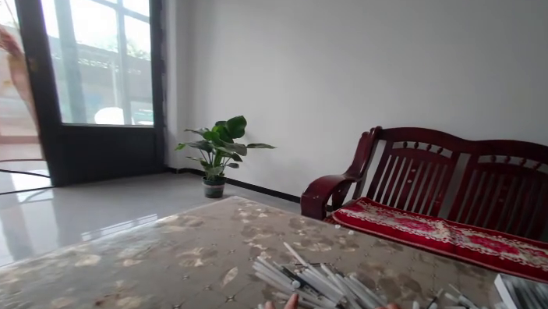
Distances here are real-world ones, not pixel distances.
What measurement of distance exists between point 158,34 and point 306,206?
7.693 ft

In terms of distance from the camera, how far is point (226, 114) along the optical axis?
7.110 feet

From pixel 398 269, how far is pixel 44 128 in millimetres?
2455

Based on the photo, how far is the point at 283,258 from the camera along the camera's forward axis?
22.56 inches

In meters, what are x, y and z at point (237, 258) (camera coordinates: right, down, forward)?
(-0.079, 0.318, 0.580)

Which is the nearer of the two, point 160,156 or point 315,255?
point 315,255

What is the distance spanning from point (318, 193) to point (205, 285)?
26.20 inches

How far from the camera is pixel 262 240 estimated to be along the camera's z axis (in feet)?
2.176

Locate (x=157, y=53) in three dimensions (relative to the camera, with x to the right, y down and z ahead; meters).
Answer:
(-0.913, -1.110, 2.552)

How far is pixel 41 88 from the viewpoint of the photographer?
2054 mm

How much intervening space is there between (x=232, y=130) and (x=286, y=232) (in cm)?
142.9

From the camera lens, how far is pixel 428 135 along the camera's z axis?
4.221ft

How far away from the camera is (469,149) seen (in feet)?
3.818

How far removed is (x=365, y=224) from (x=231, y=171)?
1.255 m

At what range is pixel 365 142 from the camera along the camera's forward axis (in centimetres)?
146.5

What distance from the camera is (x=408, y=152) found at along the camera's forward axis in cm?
134.3

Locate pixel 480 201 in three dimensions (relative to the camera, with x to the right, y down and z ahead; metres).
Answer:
(1.136, 0.341, 1.093)

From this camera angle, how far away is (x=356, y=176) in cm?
146.6

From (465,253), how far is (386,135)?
0.943 metres
